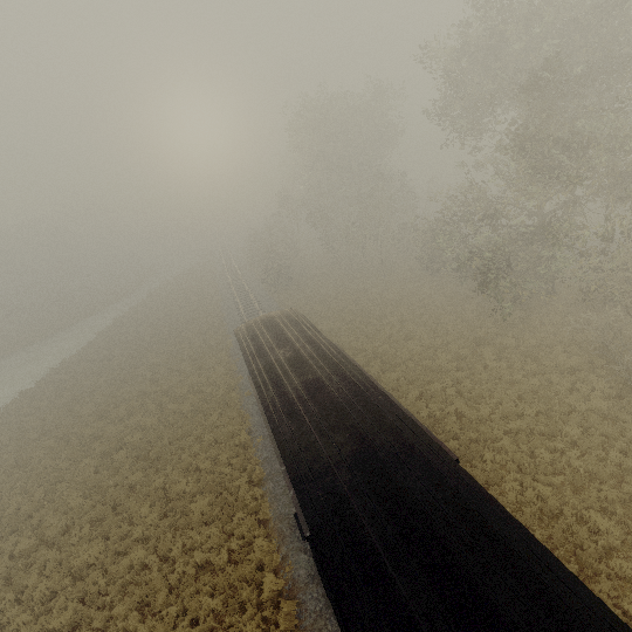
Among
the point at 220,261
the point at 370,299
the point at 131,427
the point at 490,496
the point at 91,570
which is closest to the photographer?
the point at 490,496

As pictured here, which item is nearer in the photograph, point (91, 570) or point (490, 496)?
point (490, 496)

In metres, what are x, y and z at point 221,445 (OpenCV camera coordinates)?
(-4.80, 6.60, 19.42)

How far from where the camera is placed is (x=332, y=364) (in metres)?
13.3

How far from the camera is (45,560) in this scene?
51.2 ft

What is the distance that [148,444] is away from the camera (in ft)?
69.3

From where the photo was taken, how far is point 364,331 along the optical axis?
88.8ft

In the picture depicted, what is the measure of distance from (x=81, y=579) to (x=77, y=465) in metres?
7.82

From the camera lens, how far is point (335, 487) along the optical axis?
27.1ft

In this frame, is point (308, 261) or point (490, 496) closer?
point (490, 496)

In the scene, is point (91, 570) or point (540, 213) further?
point (540, 213)

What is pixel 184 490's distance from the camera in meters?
17.3

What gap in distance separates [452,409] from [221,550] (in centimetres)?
1120

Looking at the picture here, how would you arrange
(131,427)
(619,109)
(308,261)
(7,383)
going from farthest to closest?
(308,261), (7,383), (131,427), (619,109)

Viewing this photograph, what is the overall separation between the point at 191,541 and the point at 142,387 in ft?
53.8

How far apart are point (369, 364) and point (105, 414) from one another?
17.8 metres

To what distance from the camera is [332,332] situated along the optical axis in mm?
29054

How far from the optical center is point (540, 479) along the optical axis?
13124 millimetres

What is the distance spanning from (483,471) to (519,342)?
1004 cm
